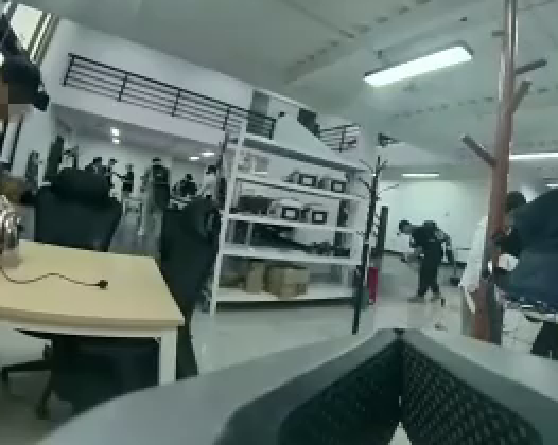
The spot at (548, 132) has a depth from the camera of 3.53 metres.
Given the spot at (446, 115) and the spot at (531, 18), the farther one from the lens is the spot at (446, 115).
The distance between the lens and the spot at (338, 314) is 3.70 metres.
